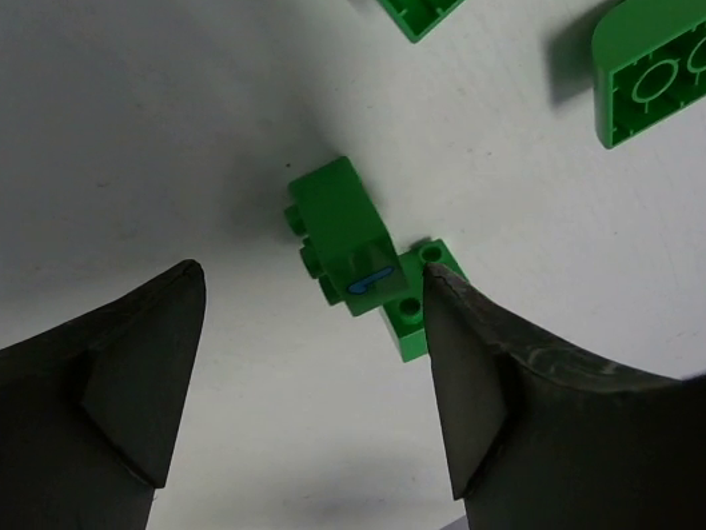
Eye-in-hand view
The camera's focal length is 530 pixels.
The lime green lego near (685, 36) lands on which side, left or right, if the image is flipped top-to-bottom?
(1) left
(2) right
(2)
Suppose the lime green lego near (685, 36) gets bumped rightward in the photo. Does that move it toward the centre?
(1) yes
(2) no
(2)
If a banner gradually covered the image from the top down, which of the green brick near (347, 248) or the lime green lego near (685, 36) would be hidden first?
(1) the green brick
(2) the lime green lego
(2)
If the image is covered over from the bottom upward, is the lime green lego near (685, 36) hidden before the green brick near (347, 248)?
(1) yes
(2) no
(2)
